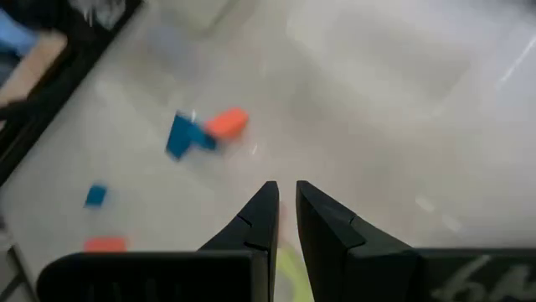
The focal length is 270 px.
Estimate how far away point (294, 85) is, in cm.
35.0
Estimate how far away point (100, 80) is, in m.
0.471
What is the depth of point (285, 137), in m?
0.342
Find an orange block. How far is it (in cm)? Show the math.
Pixel: (226, 126)
Edges: (210, 134), (247, 115)
Span in the image = √((247 - 210)² + (134 - 115)²) = 42 px
True span ≈ 5.3 cm
Depth = focal length × true span / span in the image = 270 × 5.3 / 42 = 34.1 cm
